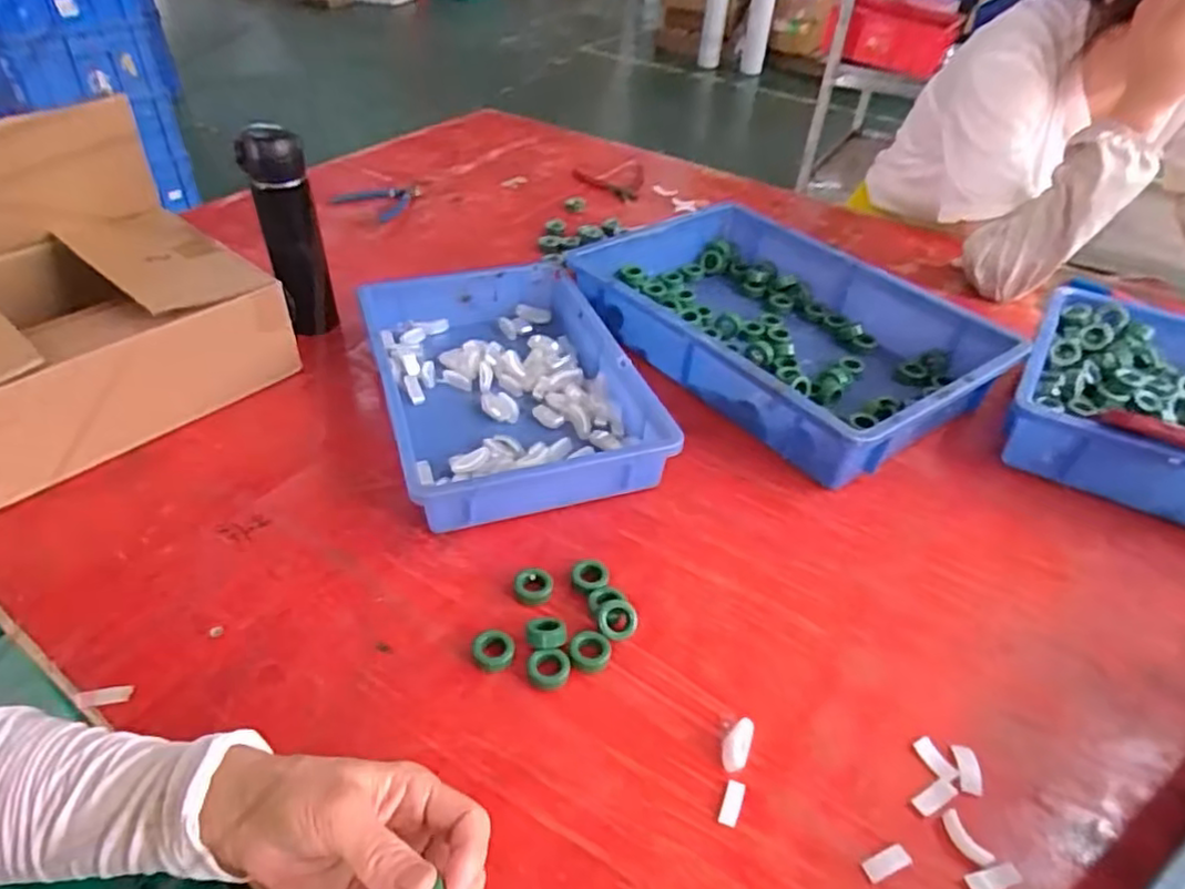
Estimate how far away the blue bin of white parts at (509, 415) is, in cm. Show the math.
Endpoints: (404, 485), (678, 426)
True size ~ 29.3 cm
Size in pixels = sqrt((678 - 404)**2 + (485 - 426)**2) = 280 px
Focal length ~ 710 px
Depth = focal length * true size / size in pixels = 710 * 29.3 / 280 = 74.3 cm
